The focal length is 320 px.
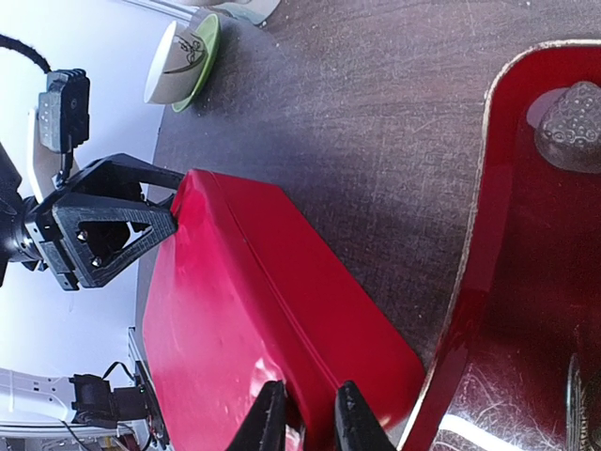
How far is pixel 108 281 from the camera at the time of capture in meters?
0.185

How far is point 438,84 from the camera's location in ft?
0.444

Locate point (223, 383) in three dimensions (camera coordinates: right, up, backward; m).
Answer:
(-0.034, -0.067, -0.119)

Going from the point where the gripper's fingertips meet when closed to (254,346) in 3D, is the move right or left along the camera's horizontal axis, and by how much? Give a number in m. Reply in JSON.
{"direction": "left", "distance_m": 0.020}

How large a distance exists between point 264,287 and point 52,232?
0.156m

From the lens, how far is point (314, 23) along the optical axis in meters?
0.216

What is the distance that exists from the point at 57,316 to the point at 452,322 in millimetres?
737

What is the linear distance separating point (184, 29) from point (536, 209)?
40.0 centimetres

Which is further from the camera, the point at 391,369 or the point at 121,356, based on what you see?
the point at 121,356

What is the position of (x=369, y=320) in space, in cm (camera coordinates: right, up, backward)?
(2.9, -4.3, -13.6)

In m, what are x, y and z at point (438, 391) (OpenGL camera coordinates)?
(0.054, -0.069, -0.110)

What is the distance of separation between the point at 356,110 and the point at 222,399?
0.165 m

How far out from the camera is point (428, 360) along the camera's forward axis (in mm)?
126

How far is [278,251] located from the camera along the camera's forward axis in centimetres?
15.0

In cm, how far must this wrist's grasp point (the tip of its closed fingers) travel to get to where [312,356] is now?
1.4

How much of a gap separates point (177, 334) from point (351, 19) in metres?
0.230

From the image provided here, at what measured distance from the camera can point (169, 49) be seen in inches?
12.19

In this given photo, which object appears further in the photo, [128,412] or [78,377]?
[128,412]

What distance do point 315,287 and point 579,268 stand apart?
4.28 inches

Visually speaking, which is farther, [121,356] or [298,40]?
[121,356]

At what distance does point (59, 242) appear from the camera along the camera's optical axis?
165mm

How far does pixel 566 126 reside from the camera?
0.253ft

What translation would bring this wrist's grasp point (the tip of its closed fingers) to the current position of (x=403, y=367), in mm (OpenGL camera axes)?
(39, -5, -26)

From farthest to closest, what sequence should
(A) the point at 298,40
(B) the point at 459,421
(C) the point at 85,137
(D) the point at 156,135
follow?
(D) the point at 156,135 → (A) the point at 298,40 → (C) the point at 85,137 → (B) the point at 459,421

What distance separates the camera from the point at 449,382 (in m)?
0.111

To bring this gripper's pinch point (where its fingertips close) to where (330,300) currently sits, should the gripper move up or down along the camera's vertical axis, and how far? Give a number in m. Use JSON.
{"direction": "up", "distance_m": 0.021}

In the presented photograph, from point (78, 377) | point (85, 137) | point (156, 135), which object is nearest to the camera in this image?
point (85, 137)
